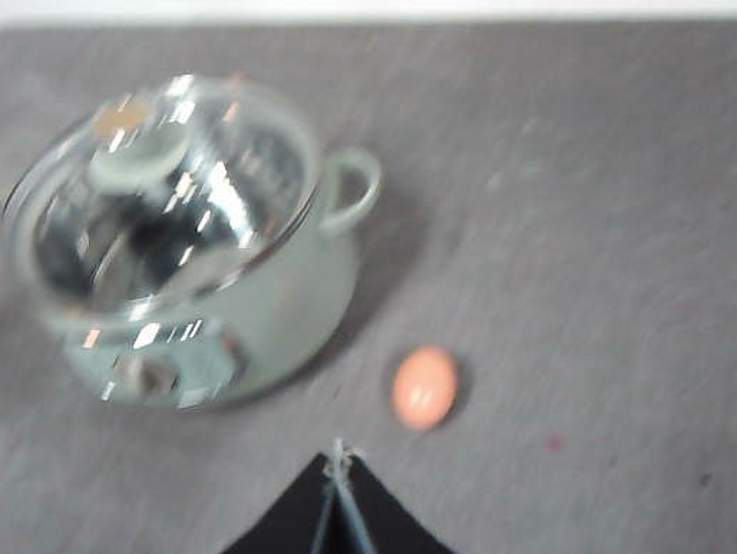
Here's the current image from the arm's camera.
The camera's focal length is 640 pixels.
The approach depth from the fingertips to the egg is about 279mm.
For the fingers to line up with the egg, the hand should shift 56mm to the right.
